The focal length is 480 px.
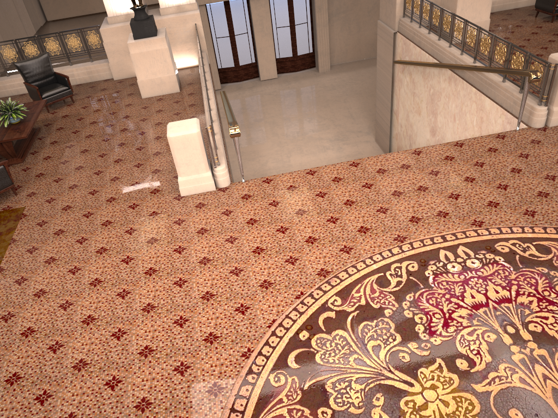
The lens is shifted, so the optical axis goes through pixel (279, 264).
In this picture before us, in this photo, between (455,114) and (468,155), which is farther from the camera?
(455,114)

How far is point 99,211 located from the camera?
5984 millimetres

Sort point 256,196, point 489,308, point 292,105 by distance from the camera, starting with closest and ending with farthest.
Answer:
point 489,308 → point 256,196 → point 292,105

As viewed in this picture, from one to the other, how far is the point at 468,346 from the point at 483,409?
1.87ft

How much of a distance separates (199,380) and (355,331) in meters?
1.34

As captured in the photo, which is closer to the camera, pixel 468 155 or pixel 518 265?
pixel 518 265

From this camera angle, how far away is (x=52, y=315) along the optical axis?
4.62m

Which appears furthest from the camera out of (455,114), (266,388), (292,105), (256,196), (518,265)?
(292,105)

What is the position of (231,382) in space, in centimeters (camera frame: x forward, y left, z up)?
(380, 38, -94)

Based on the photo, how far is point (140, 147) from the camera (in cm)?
724

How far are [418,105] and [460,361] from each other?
736 centimetres

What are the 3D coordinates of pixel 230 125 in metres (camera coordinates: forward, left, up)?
(5.61, 0.57, 1.62)

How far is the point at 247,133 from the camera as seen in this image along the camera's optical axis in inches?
553

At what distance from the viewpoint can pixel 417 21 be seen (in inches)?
368

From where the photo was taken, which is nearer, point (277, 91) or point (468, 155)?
point (468, 155)

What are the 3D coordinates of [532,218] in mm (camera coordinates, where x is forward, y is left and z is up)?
(4915, -2597, 467)

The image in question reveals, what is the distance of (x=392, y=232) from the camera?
197 inches

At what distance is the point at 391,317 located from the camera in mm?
4136

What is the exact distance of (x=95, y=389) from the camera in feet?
12.8

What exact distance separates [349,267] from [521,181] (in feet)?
7.86

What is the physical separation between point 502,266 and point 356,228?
147 centimetres

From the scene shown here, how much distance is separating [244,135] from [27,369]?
11.0m

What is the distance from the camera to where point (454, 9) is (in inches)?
348
